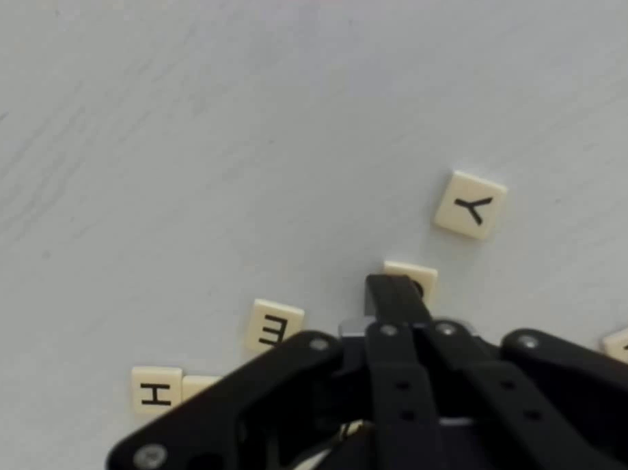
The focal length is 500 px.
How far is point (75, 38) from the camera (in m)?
0.156
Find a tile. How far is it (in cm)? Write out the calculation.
Position in the image: (473, 198)
Endpoints: (460, 233), (480, 178)
Span in the image = sqrt((480 - 460)^2 + (233 - 178)^2) = 59 px
True span ≈ 1.9 cm
Depth = focal length * true span / span in the image = 500 * 1.9 / 59 = 16.1 cm
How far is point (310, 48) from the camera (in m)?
0.154
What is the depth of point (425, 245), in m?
0.169
